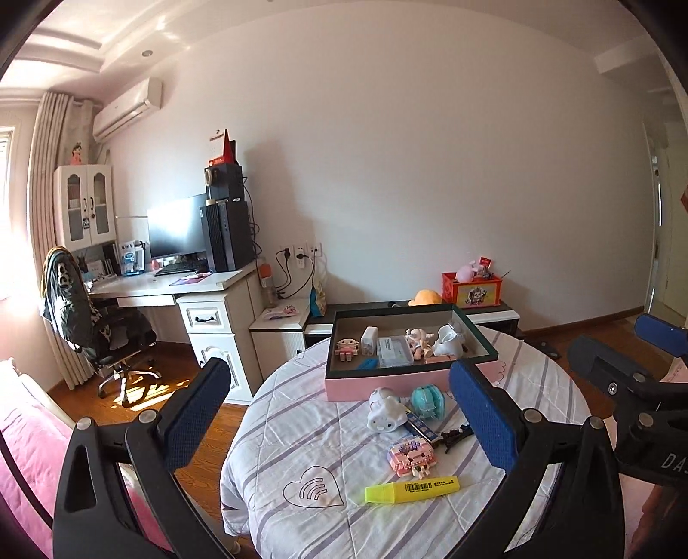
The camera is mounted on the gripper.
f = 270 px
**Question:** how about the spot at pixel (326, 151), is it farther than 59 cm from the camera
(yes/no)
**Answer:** yes

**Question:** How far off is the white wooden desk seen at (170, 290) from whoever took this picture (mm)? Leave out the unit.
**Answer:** 1153

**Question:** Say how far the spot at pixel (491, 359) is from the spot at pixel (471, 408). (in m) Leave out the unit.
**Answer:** 0.343

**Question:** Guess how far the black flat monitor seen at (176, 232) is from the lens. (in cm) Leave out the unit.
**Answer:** 146.5

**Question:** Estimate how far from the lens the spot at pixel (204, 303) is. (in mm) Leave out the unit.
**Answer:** 1137

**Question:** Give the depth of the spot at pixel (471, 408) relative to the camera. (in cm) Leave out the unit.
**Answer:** 8.3

